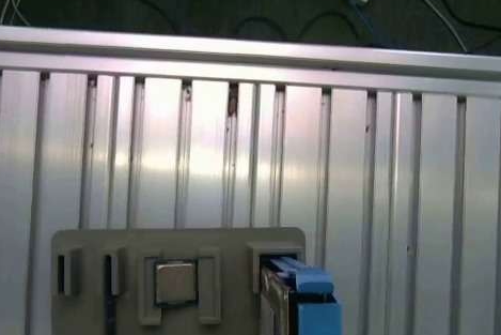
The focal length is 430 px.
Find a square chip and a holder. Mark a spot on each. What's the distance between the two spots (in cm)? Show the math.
Square chip: at (175, 282), depth ≈ 33.6 cm
Holder: at (97, 313), depth ≈ 34.1 cm
Gap across the image ≈ 6.9 cm
Depth gap = 34.1 - 33.6 = 0.5 cm
Total distance = √(gap across the image² + depth gap²) = √(6.9² + 0.5²) = 6.9 cm
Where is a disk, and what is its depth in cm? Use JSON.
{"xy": [311, 318], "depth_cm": 19.7}
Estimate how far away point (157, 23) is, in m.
1.194
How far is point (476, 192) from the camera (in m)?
0.366
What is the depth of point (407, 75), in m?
0.368
